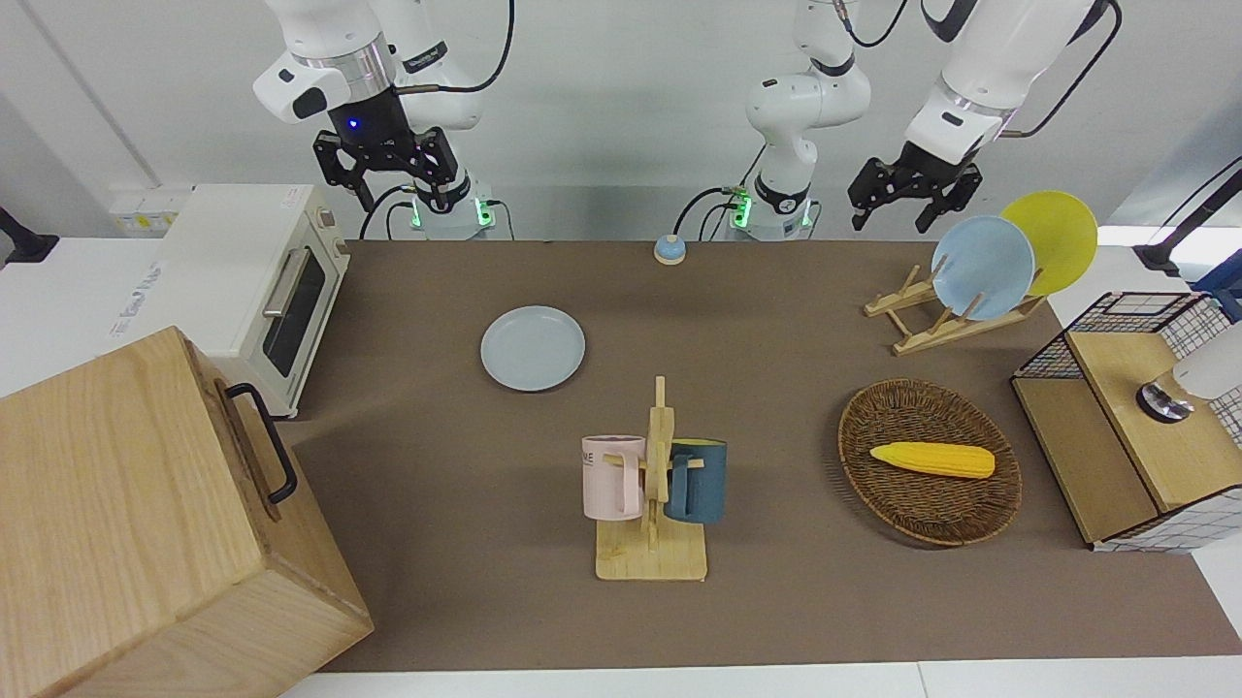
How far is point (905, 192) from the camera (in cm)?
73.2
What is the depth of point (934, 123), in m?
0.614
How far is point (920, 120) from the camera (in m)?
0.619
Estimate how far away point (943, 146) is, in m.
0.609
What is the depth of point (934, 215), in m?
0.780
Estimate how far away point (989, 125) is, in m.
0.609
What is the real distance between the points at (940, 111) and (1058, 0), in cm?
12.5
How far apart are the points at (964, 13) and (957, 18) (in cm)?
0.9
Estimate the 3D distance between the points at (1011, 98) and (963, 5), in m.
0.104
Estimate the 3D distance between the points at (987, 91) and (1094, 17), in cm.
14.3
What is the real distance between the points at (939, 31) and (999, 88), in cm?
9.3
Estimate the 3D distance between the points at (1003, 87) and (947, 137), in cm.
6.4
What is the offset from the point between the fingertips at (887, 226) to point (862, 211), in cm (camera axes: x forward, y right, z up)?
-3.8, -5.0, 1.1
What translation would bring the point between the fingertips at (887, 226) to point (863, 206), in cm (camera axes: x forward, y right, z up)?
-4.6, -5.2, 1.5
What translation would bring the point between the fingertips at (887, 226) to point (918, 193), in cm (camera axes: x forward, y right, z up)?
-6.4, 1.0, 2.8
